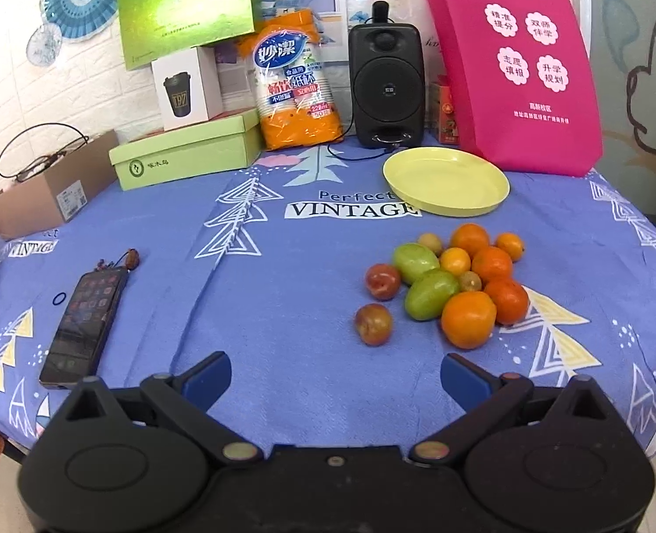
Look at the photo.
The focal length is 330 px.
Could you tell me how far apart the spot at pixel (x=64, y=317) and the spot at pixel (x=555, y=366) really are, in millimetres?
485 mm
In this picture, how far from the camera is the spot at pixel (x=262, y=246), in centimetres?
36.9 cm
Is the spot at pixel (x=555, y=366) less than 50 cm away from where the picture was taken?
yes
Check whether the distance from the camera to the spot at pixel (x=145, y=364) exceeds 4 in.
yes
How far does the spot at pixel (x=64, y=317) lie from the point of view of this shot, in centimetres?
28.0 cm
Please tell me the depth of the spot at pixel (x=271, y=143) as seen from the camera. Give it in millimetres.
579 mm
